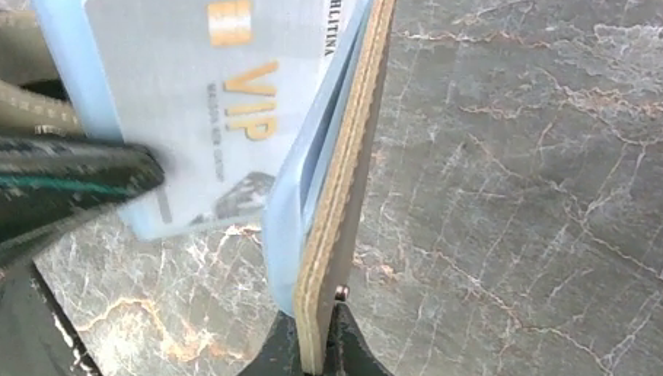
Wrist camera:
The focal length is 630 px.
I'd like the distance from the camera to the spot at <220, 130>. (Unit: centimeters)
Approximately 14.8 cm.
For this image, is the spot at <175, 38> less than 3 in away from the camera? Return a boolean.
false
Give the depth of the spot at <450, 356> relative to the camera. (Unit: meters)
Maybe 0.207 m.
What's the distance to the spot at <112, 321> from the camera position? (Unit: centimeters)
The spot at <112, 321> sits about 32.0 cm away.
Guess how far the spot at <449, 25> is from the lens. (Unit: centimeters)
Roughly 23.8 cm from the viewpoint.
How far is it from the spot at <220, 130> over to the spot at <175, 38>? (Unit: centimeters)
I get 2.7 cm.
